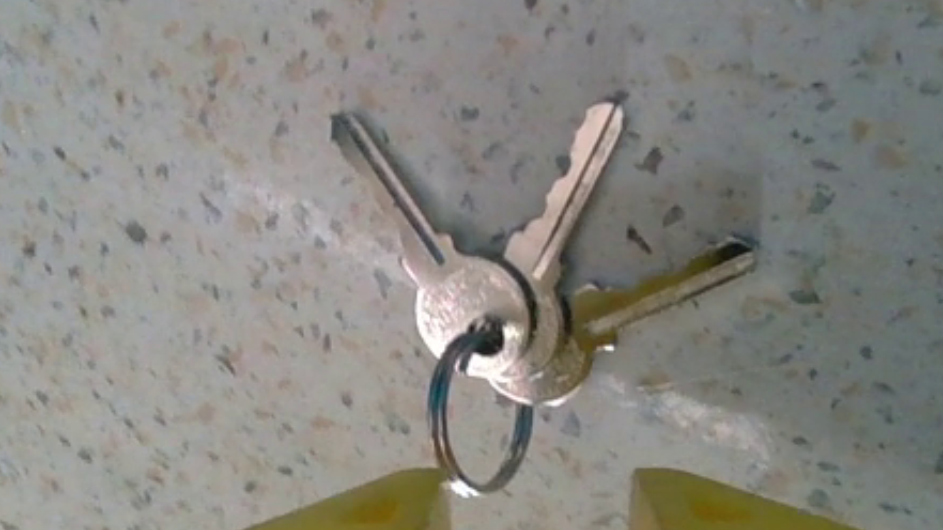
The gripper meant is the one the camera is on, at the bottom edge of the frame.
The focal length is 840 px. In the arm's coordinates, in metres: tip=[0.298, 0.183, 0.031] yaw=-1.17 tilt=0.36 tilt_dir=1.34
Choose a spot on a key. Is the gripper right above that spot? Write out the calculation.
Key: at (601, 313)
Spot straight below the gripper: (584, 417)
Error right in the picture ≈ 0.002 m
Error up in the picture ≈ 0.015 m
Picture right, in the arm's axes = (cos(yaw), sin(yaw)) = (cos(-1.17), sin(-1.17)) = (0.390, -0.921)
Picture up, in the arm's axes = (-sin(yaw), cos(yaw)) = (0.921, 0.390)
Move = error right · picture right + error up · picture up = 0.002 · (0.390, -0.921) + 0.015 · (0.921, 0.390) = (0.015, 0.004) m
Target = tip + move = (0.298, 0.183) + (0.015, 0.004) = (0.313, 0.187) m
Length of the move = √(0.015² + 0.004²) = 0.016 m
Lined up (within 0.02 m)? 0.016 < 0.02, so yes
